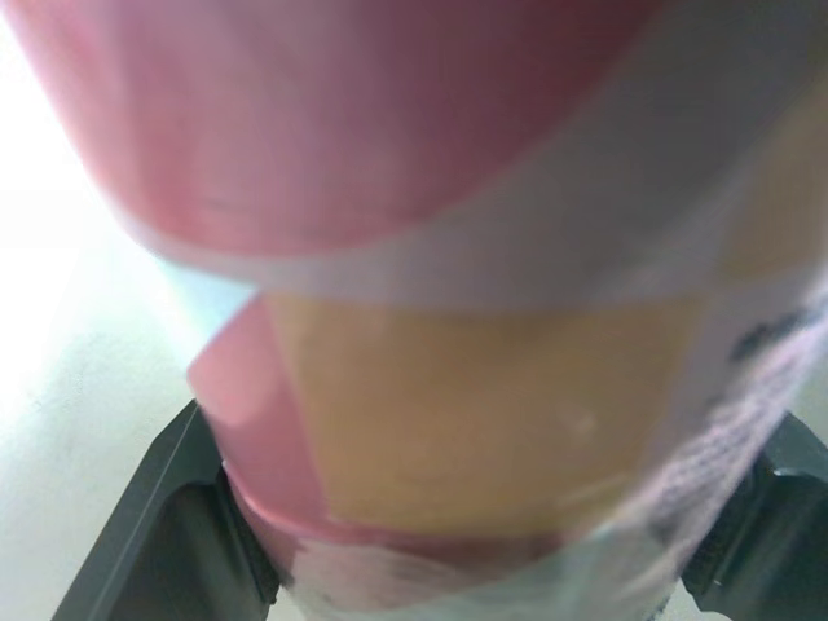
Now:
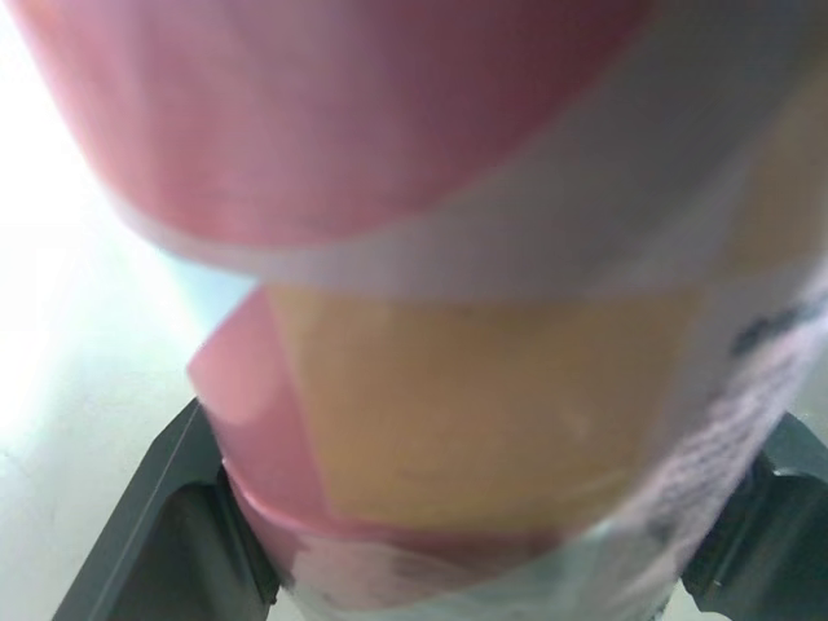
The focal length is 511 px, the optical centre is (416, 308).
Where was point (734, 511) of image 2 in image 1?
on the gripper
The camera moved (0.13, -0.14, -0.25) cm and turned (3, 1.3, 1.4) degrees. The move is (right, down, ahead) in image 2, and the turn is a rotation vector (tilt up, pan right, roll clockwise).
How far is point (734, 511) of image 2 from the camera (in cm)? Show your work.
Same point in image 1: it moves with the camera, so can't triangulate
Depth ~ 6.2 cm
